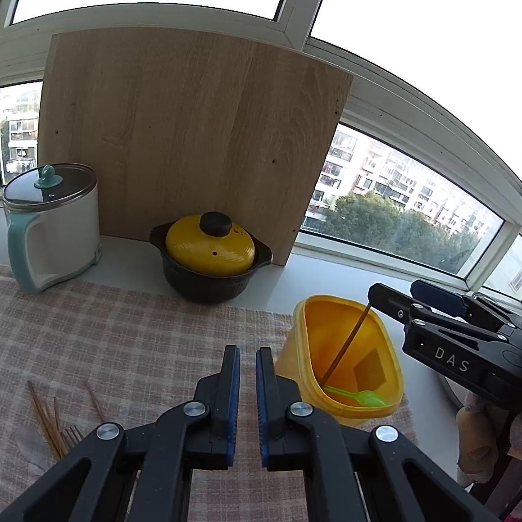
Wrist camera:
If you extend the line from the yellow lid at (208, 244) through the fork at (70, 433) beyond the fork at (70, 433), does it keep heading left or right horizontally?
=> left
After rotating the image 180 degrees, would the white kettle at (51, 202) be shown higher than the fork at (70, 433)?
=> no
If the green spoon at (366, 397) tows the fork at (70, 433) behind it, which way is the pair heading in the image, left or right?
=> right
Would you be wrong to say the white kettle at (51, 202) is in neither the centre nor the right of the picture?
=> no
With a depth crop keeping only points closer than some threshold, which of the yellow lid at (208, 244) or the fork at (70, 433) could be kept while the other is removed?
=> the fork
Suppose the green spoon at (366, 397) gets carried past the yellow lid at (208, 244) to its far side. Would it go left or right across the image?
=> left
